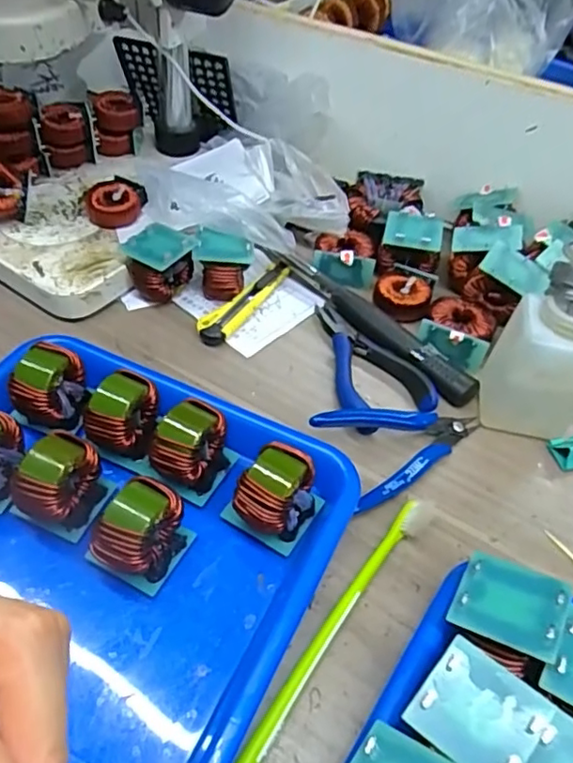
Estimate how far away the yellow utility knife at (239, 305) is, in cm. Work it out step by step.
Opposite edges: (199, 337), (291, 272)
Actual size parallel to the image plane: about 8.9 cm
Apparent size = sqrt((291 - 199)^2 + (337 - 272)^2) = 113 px
Focal length: about 600 px
Distance from the camera = focal length * actual size / apparent size = 600 * 8.9 / 113 = 47.3 cm
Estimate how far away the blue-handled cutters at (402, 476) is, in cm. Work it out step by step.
Opposite edges: (312, 423), (478, 423)
Actual size parallel to the image plane: about 10.8 cm
Apparent size = 478 - 312 = 166 px
Distance from the camera = focal length * actual size / apparent size = 600 * 10.8 / 166 = 39.0 cm
